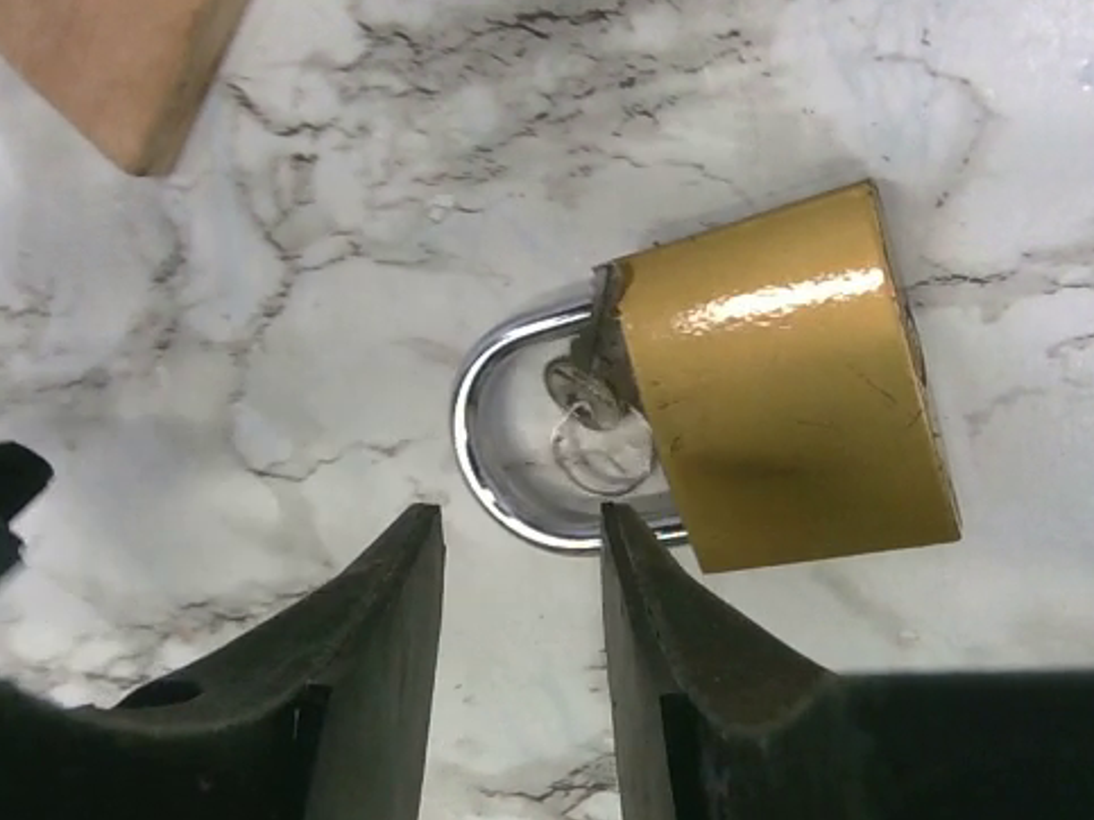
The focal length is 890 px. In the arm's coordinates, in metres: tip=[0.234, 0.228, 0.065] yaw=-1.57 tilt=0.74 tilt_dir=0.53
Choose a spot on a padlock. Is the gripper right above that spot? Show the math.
Padlock: pixel (762, 345)
Spot straight below the gripper: (628, 444)
Error right in the image ≈ 0.032 m
Error up in the image ≈ 0.027 m
Image right, in the arm's axes = (cos(yaw), sin(yaw)) = (cos(-1.57), sin(-1.57)) = (0.001, -1.000)
Image up, in the arm's axes = (-sin(yaw), cos(yaw)) = (1.000, 0.001)
Move = error right * image right + error up * image up = 0.032 * (0.001, -1.000) + 0.027 * (1.000, 0.001) = (0.027, -0.032) m
Target = tip + move = (0.234, 0.228) + (0.027, -0.032) = (0.261, 0.196) m
Length of the move = sqrt(0.027^2 + (-0.032)^2) = 0.042 m
Lined up (within 0.02 m)? 0.042 >= 0.02, so no
